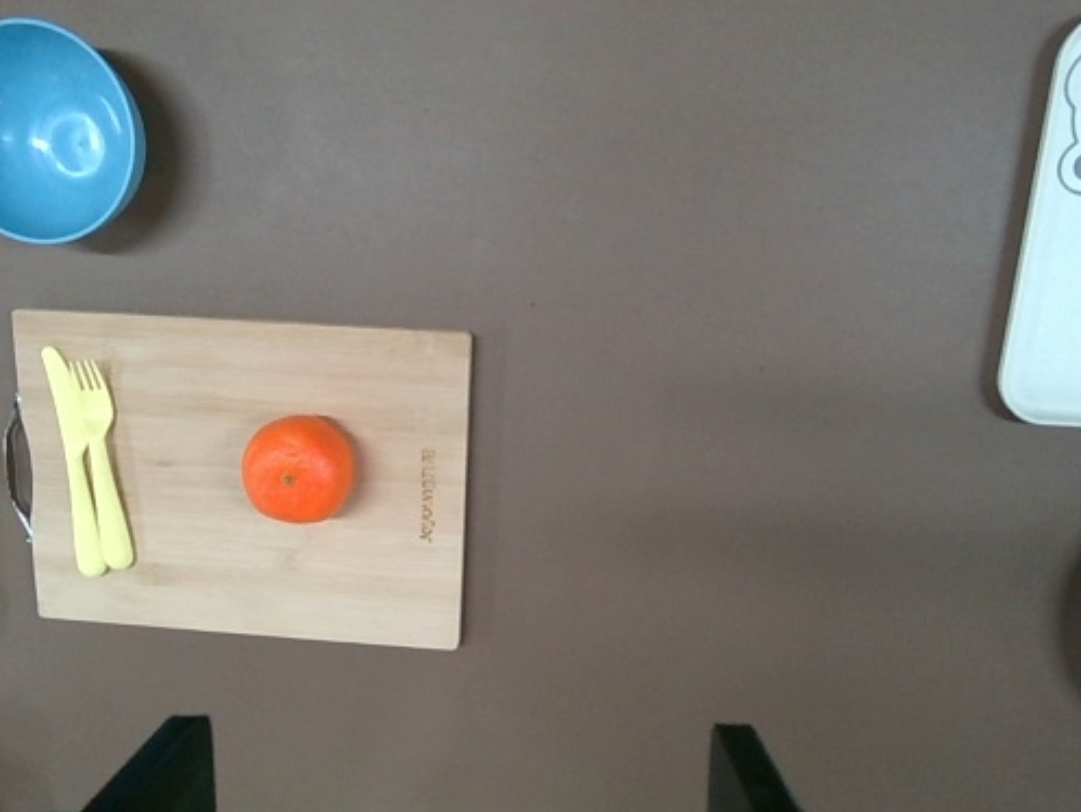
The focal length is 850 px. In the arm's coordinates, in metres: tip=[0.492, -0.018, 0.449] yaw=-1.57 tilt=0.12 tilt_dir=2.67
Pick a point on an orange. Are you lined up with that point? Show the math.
Orange: pixel (299, 458)
Spot straight below the gripper: (534, 418)
Gap right in the picture ~ -0.153 m
Gap up in the picture ~ -0.014 m
Picture right, in the arm's axes = (cos(yaw), sin(yaw)) = (cos(-1.57), sin(-1.57)) = (0.001, -1.000)
Picture up, in the arm's axes = (-sin(yaw), cos(yaw)) = (1.000, 0.001)
Move = gap right * picture right + gap up * picture up = -0.153 * (0.001, -1.000) + (-0.014) * (1.000, 0.001) = (-0.014, 0.153) m
Goal = tip + move = (0.492, -0.018) + (-0.014, 0.153) = (0.478, 0.135) m
Distance to move = sqrt((-0.014)**2 + 0.153**2) = 0.154 m
Lined up (within 0.02 m)? 0.154 >= 0.02, so no
